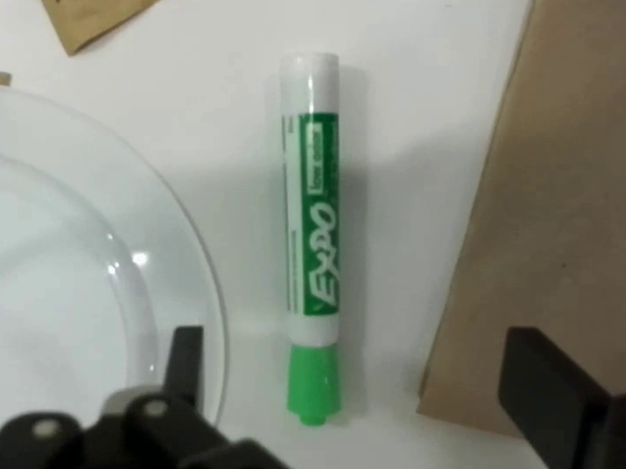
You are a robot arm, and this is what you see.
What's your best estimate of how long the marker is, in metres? 0.120 m.
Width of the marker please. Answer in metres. 0.017 m.
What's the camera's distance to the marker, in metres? 0.202 m.
